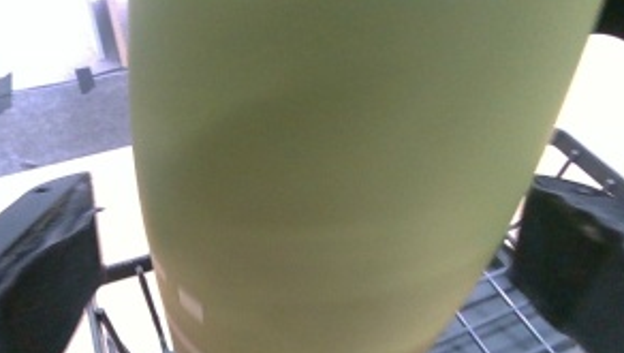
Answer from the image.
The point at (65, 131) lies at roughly 127.8 centimetres from the camera.
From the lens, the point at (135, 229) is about 30.6 centimetres away.
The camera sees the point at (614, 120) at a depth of 42.6 centimetres.
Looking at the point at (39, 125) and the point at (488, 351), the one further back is the point at (39, 125).
